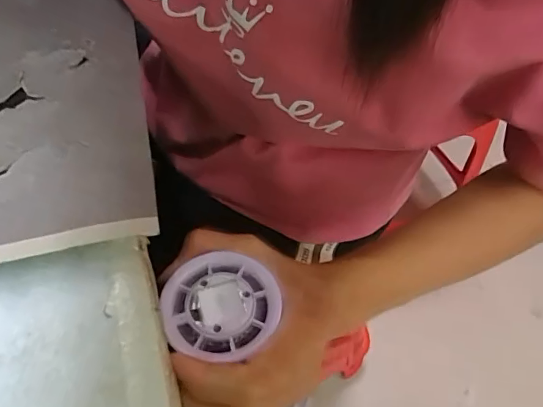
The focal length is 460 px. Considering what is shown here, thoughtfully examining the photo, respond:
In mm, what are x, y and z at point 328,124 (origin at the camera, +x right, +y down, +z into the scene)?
(36, -49, 287)

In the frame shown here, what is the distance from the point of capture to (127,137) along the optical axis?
0.263m

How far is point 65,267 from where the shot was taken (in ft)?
0.698

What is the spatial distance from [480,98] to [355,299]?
0.135 m

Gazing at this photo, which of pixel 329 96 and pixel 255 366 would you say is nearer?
pixel 255 366

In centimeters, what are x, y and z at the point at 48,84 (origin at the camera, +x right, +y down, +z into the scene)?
(-14.0, -7.5, 28.6)

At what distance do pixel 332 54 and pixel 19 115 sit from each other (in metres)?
0.185

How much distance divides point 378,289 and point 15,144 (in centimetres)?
22.9

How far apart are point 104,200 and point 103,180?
0.63 inches

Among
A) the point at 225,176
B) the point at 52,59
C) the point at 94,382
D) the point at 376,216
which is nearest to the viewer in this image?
the point at 94,382

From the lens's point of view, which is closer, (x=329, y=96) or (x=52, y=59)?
(x=329, y=96)

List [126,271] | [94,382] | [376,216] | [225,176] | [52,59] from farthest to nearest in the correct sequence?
[376,216], [225,176], [52,59], [126,271], [94,382]

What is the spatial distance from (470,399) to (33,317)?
0.974 meters

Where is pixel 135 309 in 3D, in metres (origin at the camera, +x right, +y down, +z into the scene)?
(-0.061, 0.048, 0.204)

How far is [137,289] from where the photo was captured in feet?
0.693

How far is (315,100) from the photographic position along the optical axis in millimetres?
266

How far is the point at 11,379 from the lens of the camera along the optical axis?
18.2cm

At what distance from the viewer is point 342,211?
416 millimetres

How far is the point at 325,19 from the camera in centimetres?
22.7

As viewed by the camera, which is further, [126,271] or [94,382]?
[126,271]

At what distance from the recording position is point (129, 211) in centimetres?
22.1

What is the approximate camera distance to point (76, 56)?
0.305 meters

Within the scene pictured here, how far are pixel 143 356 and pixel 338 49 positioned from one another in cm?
17.0
